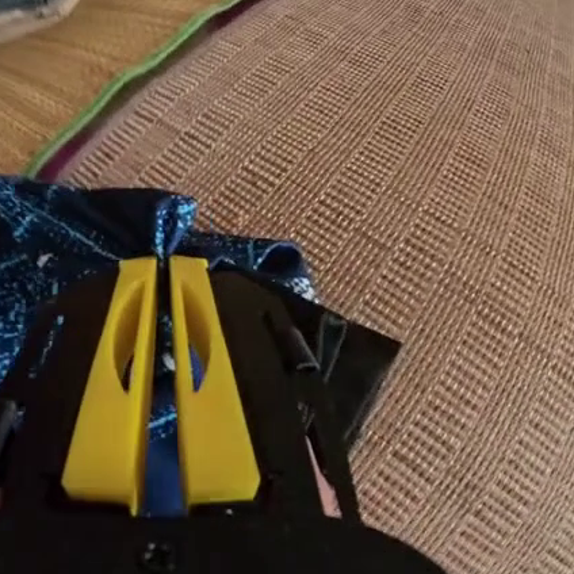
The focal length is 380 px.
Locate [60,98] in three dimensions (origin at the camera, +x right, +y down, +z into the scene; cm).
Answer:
(-23.6, -20.8, 33.3)

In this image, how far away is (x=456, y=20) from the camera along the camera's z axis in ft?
1.276

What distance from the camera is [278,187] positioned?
0.286 metres

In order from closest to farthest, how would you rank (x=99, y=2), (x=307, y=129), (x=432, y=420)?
(x=432, y=420) → (x=307, y=129) → (x=99, y=2)

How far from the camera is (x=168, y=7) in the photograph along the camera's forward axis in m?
0.398

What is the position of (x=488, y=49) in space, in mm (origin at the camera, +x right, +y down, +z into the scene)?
(244, -252, 366)

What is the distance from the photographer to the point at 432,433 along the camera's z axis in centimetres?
22.1

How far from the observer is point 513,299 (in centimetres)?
25.6

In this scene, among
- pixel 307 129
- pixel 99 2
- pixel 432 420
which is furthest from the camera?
pixel 99 2

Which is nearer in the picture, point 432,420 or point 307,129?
point 432,420

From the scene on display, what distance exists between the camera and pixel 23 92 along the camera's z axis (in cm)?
34.4

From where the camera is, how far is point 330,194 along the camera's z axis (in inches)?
11.13

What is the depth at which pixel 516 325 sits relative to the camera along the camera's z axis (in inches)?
9.80

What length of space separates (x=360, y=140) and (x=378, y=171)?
34 mm

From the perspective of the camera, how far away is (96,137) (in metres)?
0.309

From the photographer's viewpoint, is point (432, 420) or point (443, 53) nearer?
point (432, 420)

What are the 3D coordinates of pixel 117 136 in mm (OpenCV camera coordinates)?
(-150, -139, 309)

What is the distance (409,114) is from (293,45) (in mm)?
144

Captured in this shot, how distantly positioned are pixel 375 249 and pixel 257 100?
0.566 feet

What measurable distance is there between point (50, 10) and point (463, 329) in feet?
2.187

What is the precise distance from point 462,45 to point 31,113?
486mm

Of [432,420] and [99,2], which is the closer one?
[432,420]

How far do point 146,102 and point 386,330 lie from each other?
0.292 m
